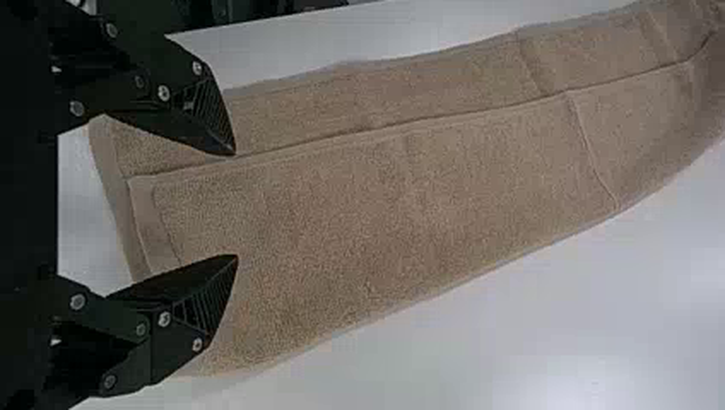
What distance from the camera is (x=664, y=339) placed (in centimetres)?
35.6

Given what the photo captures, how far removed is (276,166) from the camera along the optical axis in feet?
0.909

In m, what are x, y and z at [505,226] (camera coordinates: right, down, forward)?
(0.122, 0.020, 0.329)

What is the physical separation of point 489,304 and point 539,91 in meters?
0.222

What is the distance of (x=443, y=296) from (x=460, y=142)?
13.6cm

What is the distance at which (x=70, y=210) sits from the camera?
0.234m

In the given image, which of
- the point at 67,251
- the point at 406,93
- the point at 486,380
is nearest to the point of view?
the point at 67,251

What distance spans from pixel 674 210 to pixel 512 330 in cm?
24.9

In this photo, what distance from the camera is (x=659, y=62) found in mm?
444

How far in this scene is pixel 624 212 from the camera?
37.5 centimetres

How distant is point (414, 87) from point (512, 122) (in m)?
0.103

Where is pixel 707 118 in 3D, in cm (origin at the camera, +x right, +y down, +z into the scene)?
(41.2, -10.3, 44.7)

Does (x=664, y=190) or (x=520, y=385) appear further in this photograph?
(x=664, y=190)

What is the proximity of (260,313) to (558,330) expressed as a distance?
0.828 feet

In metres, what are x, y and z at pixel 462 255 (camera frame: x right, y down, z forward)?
(0.079, 0.043, 0.310)

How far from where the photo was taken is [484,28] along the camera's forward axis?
0.372 meters

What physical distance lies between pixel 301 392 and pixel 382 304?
8.1cm

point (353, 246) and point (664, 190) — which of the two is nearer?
point (353, 246)

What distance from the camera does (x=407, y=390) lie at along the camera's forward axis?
273mm

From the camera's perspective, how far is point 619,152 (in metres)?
0.391

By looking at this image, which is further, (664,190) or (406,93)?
(664,190)

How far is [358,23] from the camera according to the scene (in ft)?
1.077

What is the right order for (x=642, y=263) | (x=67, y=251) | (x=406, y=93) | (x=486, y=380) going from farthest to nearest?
(x=642, y=263)
(x=406, y=93)
(x=486, y=380)
(x=67, y=251)
